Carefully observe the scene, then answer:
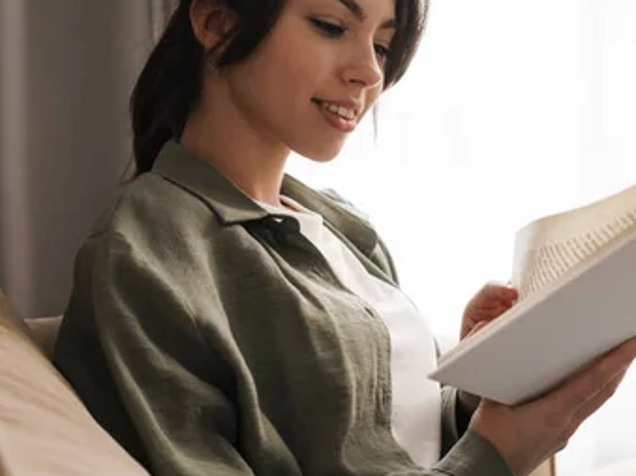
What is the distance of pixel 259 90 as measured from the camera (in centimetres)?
101

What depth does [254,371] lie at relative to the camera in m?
0.87

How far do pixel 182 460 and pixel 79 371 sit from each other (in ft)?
0.55

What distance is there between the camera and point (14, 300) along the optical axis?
4.63 ft

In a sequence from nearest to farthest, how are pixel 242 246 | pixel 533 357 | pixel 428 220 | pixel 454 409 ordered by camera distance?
1. pixel 533 357
2. pixel 242 246
3. pixel 454 409
4. pixel 428 220

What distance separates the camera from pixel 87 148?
1469 millimetres

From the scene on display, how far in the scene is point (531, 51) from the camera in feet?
5.96

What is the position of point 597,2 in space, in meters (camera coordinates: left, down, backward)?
(-0.49, -0.41, -1.85)

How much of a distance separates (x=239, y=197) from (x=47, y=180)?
22.6 inches

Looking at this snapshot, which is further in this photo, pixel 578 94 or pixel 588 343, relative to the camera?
pixel 578 94

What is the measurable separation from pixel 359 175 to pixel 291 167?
0.39 ft

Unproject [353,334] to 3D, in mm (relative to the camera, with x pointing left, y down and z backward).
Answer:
(-30, 82, -920)

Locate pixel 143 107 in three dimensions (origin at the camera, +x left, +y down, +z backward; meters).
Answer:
(0.18, -0.13, -1.13)

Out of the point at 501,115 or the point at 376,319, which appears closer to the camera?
the point at 376,319

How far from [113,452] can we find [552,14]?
1.42 meters

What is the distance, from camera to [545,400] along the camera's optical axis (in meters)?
0.83

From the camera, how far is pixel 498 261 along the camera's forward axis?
1.80 m

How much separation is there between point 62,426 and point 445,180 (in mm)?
1217

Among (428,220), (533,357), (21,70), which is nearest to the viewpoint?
(533,357)

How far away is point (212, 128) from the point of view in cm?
104

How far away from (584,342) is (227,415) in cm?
27

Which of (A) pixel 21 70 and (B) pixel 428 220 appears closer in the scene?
(A) pixel 21 70

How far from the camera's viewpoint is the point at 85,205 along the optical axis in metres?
1.48
